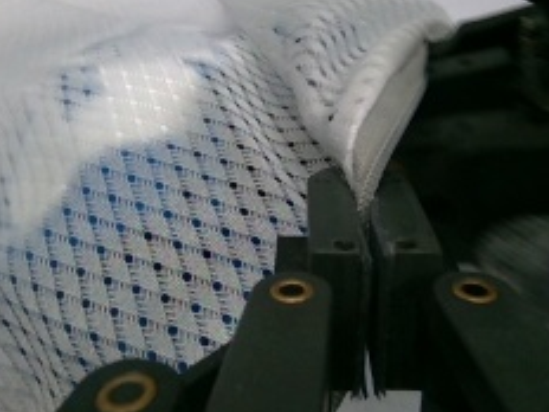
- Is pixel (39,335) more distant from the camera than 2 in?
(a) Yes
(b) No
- (a) Yes
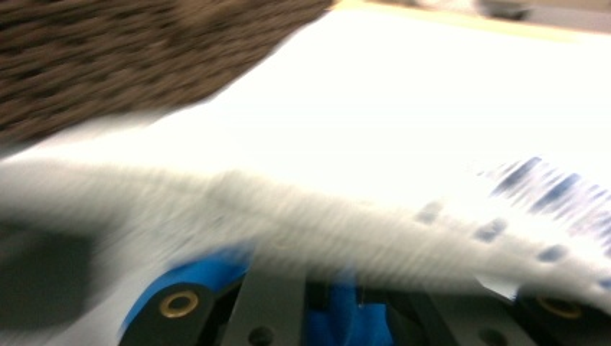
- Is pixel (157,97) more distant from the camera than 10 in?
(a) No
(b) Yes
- (a) No
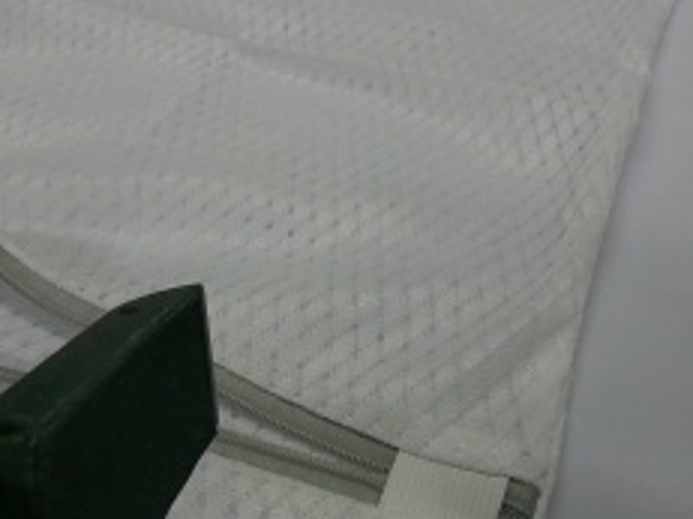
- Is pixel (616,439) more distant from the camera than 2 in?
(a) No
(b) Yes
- (b) Yes
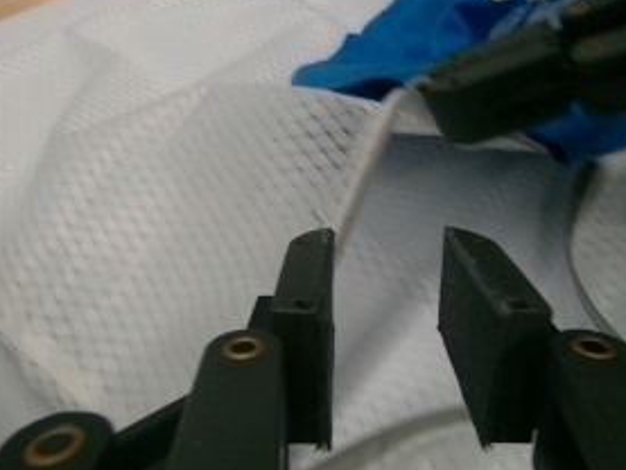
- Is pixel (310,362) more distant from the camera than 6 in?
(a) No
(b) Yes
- (a) No
